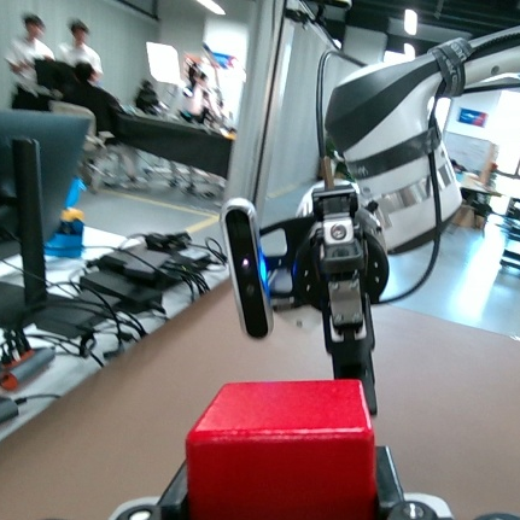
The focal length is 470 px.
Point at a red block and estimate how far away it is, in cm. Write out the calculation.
Location: (282, 494)
Endpoints: (188, 483), (374, 478)
Span in the image = sqrt((374 - 188)^2 + (483 - 478)^2) = 186 px
Actual span ≈ 5.0 cm
Distance = focal length * actual span / span in the image = 470 * 5.0 / 186 = 12.6 cm
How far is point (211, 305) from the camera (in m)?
1.153
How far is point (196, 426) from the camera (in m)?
0.129
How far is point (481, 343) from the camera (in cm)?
128.3
